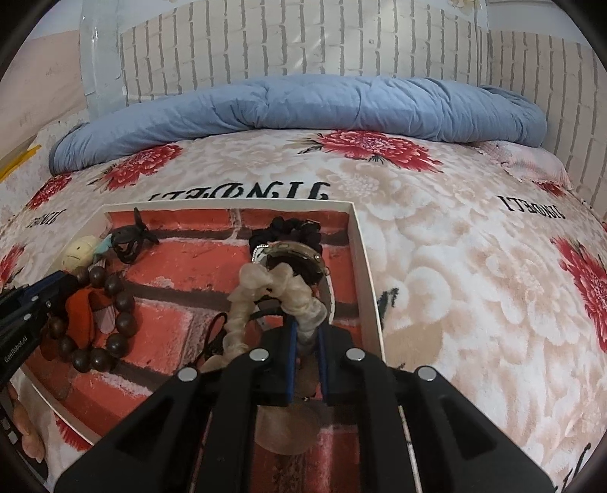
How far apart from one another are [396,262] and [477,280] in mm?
85

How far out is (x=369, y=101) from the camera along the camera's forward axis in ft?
1.66

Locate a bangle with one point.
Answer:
(291, 252)

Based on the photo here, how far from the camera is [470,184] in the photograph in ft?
1.09

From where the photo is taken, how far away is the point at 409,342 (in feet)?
0.48

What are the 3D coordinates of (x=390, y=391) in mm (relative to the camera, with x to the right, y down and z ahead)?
(25, 42, 56)

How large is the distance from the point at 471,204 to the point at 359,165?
0.19 metres

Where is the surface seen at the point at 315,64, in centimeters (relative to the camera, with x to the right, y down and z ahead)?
(4.6, -77.1, 75.2)

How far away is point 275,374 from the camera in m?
0.07

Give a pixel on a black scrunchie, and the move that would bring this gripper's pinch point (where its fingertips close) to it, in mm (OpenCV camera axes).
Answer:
(291, 231), offset (-12, -52, 84)

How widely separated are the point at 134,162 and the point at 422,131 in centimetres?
77.2

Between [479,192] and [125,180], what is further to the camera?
[125,180]

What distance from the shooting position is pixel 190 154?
1.484ft

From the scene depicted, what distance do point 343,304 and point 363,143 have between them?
41.1 centimetres

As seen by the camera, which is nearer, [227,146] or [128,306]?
[128,306]

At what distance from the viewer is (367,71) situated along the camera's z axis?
0.76 metres

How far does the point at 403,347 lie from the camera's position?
0.14 meters

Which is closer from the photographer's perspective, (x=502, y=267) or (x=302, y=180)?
(x=502, y=267)

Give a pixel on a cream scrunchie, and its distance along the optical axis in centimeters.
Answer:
[265,288], 10.5 centimeters

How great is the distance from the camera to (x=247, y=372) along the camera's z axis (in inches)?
2.62
